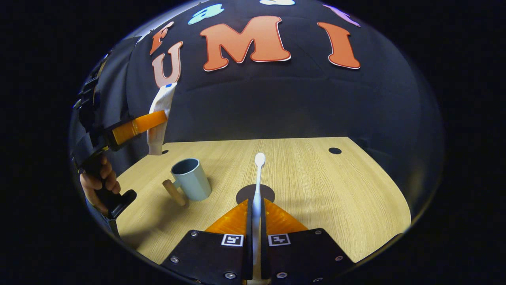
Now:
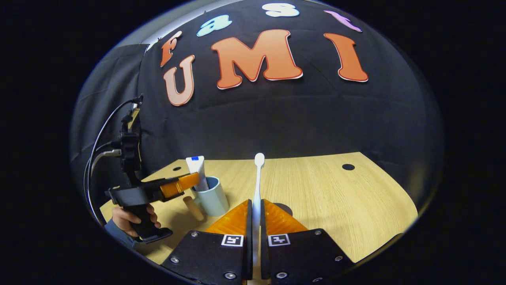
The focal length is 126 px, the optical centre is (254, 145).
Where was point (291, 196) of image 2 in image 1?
[275, 177]
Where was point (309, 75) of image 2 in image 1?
[297, 59]
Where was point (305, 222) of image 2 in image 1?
[288, 205]
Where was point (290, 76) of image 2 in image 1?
[278, 58]
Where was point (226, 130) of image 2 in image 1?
[212, 111]
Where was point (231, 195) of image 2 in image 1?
[213, 177]
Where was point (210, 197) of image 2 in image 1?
[190, 180]
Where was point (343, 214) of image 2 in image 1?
[327, 198]
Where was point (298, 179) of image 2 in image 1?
[282, 160]
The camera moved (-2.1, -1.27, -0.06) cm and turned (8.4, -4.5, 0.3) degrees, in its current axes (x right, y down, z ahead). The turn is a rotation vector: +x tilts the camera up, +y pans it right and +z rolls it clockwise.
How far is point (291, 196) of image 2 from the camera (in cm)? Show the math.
In image 1: (275, 177)
Lens distortion: too large to triangulate
Depth ≈ 31.5 cm
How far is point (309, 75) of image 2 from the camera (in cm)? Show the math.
In image 1: (297, 59)
Lens distortion: too large to triangulate
Depth ≈ 38.5 cm
